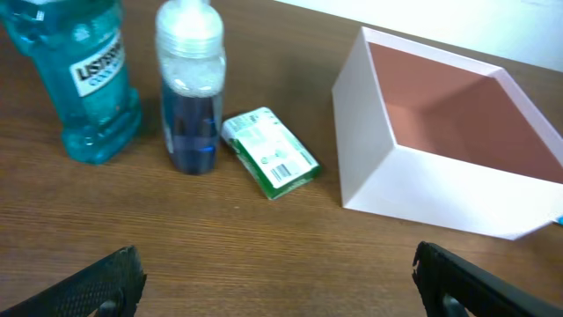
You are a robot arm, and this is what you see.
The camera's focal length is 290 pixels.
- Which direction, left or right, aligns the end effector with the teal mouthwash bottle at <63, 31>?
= left
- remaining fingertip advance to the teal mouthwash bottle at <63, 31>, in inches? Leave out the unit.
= 4.0
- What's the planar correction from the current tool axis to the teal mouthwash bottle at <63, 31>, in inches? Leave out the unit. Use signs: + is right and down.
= -4.8, -2.6
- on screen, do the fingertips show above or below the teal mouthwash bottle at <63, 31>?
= below
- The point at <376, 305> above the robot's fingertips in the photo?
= no
